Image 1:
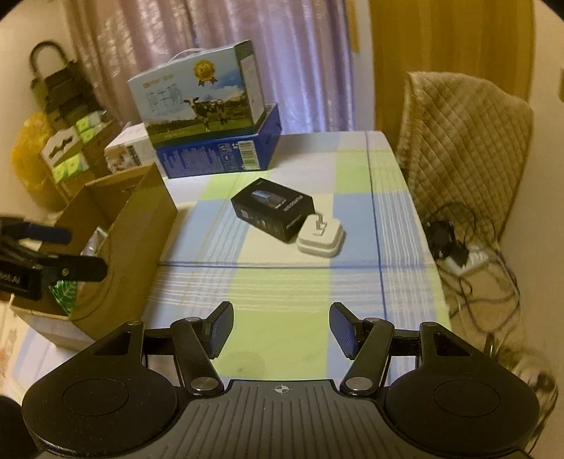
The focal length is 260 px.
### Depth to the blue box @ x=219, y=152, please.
56.4 cm

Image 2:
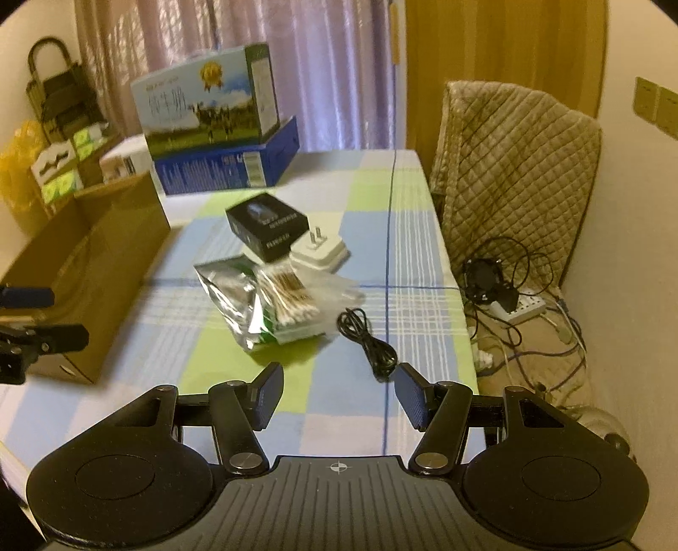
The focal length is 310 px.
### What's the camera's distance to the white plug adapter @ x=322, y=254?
40.0 cm

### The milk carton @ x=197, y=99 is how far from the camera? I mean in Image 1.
47.2 cm

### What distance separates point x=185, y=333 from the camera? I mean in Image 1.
8.5 cm

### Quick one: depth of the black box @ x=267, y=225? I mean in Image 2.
43.0 cm

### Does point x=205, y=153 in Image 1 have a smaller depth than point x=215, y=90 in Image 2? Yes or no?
no

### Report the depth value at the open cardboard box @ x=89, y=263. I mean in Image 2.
31.1 cm

